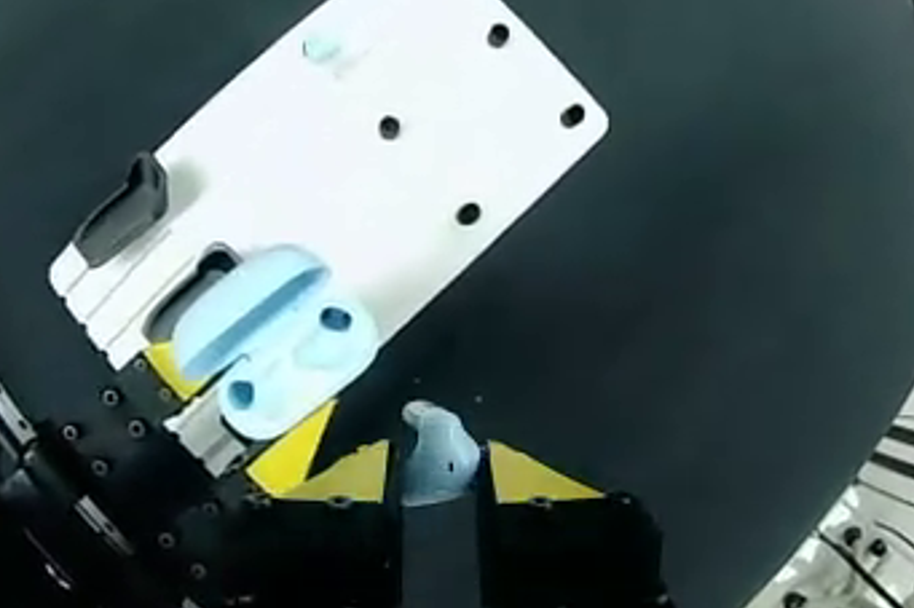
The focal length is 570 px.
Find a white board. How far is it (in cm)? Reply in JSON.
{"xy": [285, 162], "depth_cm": 28.5}
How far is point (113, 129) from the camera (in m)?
0.281
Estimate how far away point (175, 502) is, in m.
0.145
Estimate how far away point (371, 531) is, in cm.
8.3
